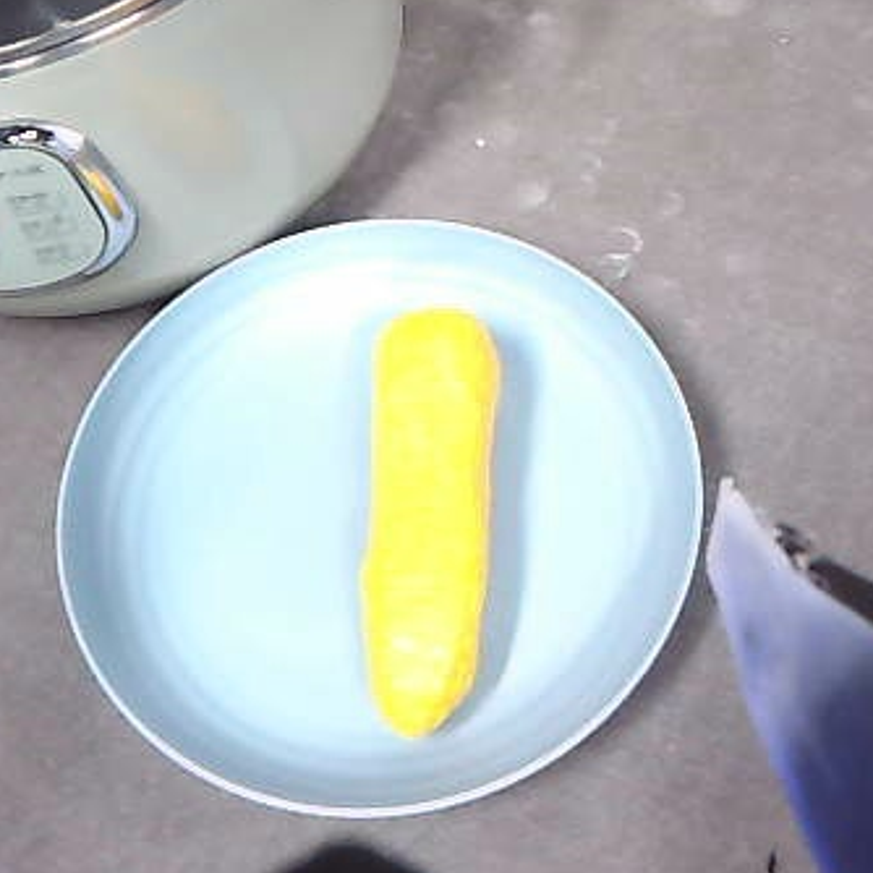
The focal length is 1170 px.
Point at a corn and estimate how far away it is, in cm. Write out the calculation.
Location: (429, 516)
Edge pixels: (413, 736), (441, 308)
Apparent size = sqrt((441 - 413)**2 + (736 - 308)**2) = 429 px
Physical size ~ 12.8 cm
Distance from the camera = focal length * physical size / apparent size = 1170 * 12.8 / 429 = 34.9 cm
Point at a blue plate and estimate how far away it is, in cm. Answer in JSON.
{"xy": [176, 552], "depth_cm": 37.8}
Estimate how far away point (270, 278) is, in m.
0.418
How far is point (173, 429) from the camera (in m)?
0.402
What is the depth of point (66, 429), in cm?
42.2
